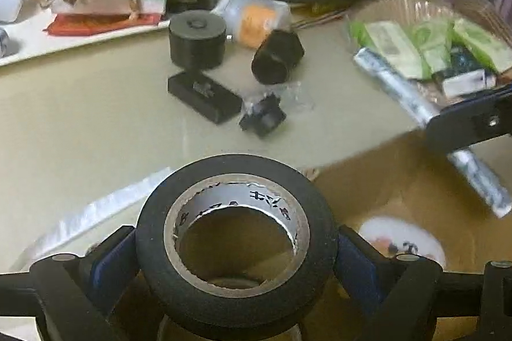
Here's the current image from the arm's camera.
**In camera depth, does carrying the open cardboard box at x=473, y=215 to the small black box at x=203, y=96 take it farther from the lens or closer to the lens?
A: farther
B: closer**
A

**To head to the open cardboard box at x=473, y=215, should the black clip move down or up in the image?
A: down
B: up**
A

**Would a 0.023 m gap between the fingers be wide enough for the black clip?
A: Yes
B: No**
B

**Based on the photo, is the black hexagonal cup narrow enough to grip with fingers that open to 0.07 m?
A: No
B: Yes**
B

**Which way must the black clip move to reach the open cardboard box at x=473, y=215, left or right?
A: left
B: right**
B

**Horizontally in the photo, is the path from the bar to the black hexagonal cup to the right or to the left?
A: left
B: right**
A

